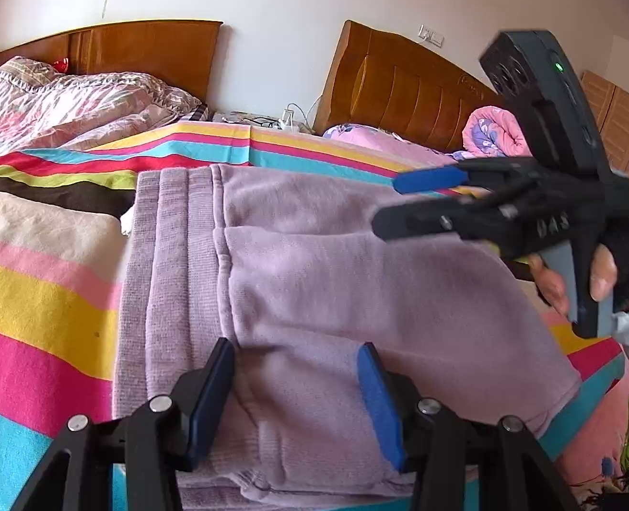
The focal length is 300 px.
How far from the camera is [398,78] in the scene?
4.521ft

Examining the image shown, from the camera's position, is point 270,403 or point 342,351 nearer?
point 270,403

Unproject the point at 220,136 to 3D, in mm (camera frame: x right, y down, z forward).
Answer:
(-144, -188, 422)

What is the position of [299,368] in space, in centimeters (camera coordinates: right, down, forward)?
(-0.6, 4.6, 11.5)

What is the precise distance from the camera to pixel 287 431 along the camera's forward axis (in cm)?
9.0

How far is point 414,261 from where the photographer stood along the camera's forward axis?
0.174m

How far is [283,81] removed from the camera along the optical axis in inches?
55.23

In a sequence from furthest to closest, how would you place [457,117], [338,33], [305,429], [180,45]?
1. [457,117]
2. [338,33]
3. [180,45]
4. [305,429]

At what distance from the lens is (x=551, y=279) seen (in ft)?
0.486

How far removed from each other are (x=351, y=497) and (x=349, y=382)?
0.159 ft

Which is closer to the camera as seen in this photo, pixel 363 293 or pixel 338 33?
pixel 363 293

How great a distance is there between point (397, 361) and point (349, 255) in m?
0.061

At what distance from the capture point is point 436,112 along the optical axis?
1.527 m

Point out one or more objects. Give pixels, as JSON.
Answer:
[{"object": "bed", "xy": [35, 298]}]

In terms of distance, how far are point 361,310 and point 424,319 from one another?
0.040m

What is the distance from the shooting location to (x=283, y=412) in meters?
0.099

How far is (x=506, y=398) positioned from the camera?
13.0 centimetres

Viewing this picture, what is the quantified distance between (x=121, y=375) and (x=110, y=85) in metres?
1.373
